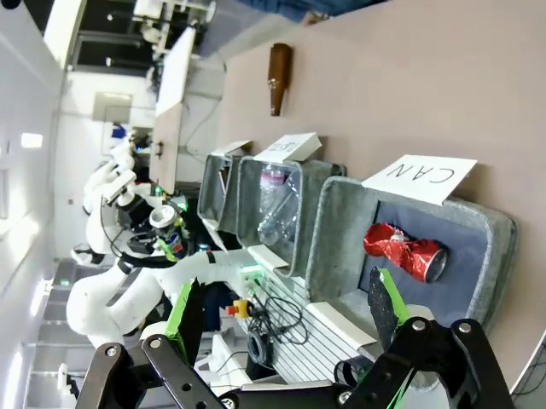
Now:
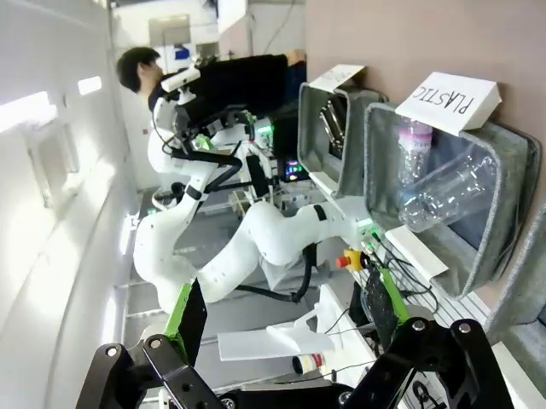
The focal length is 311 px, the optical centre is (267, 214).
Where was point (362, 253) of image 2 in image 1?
[247, 301]
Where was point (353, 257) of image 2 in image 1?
[241, 306]
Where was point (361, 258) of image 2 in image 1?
[247, 306]
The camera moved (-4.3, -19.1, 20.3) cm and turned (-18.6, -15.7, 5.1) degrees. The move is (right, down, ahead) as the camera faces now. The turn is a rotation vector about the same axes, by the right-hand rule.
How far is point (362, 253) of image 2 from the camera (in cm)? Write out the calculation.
In image 1: (247, 301)
Lens distortion: small
Corrected for the turn = (247, 301) rotated by (18.6, 15.7, -5.1) degrees = (336, 196)
Disparity in y = 196 − 253 = -57 px
Pixels from centre = 196 − 214 = -18 px
Depth = (focal length × move down − pixels from centre × move ahead) ÷ disparity = (311 × (-19.1) − (-18) × 20.3) ÷ (-57) = (-5940.1 − (-365.4)) ÷ (-57) = -5574.7 ÷ (-57) = 97.8 cm
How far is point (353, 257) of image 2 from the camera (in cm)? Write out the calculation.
In image 1: (241, 306)
Lens distortion: small
Corrected for the turn = (241, 306) rotated by (18.6, 15.7, -5.1) degrees = (331, 201)
Disparity in y = 201 − 257 = -56 px
Pixels from centre = 201 − 214 = -13 px
Depth = (focal length × move down − pixels from centre × move ahead) ÷ disparity = (311 × (-19.1) − (-13) × 20.3) ÷ (-56) = (-5940.1 − (-263.9)) ÷ (-56) = -5676.2 ÷ (-56) = 101.4 cm
